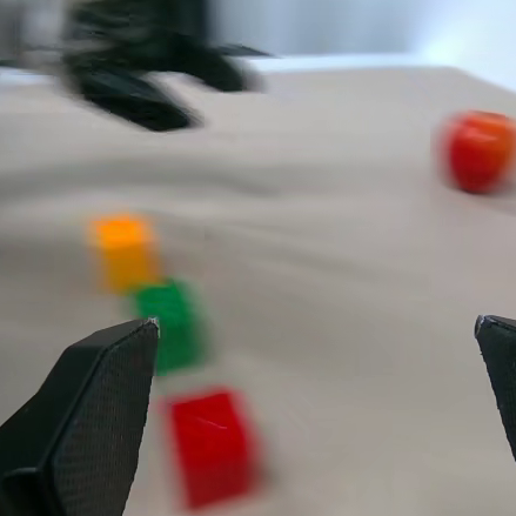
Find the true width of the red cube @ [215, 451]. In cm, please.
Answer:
2.8 centimeters
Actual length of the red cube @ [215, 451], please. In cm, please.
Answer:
3.9 centimeters
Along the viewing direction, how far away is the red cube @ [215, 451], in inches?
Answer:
6.5 inches
